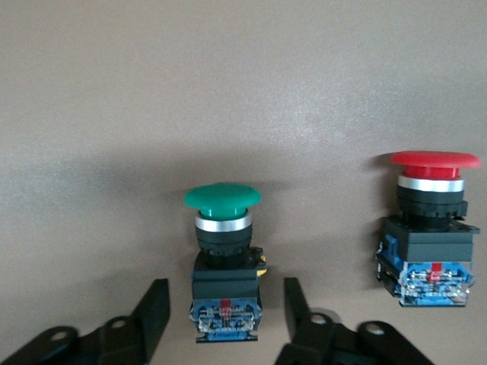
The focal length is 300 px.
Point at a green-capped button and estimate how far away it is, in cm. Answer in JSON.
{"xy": [221, 201], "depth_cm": 13.9}
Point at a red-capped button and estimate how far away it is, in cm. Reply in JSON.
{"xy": [431, 165], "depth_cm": 13.4}
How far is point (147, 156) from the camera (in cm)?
16.3
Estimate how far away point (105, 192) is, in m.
0.17
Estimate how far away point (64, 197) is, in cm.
16.5
